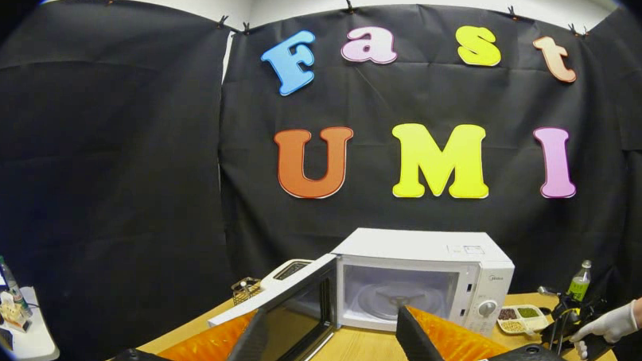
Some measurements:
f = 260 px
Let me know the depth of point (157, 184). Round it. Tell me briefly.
Estimated at 78 centimetres.
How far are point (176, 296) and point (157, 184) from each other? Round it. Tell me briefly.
approx 49 centimetres
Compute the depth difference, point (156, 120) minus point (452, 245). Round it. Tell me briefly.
By about 28 centimetres.
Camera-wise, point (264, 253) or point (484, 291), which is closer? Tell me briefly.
Point (484, 291), by the look of it.
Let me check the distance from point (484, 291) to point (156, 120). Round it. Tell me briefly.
It's about 114 centimetres.
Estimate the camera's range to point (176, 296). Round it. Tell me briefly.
Maybe 78 centimetres.
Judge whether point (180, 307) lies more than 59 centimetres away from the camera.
Yes.
